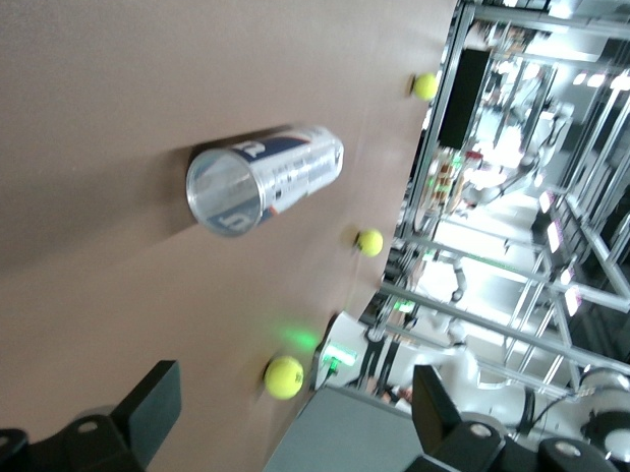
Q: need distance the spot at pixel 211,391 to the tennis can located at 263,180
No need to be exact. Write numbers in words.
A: Three hundred sixteen millimetres
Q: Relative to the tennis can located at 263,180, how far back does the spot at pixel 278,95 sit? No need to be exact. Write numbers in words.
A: One hundred five millimetres
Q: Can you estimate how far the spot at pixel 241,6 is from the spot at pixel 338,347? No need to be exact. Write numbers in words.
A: Eight hundred thirty-four millimetres
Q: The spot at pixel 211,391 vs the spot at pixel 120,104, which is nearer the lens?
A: The spot at pixel 120,104
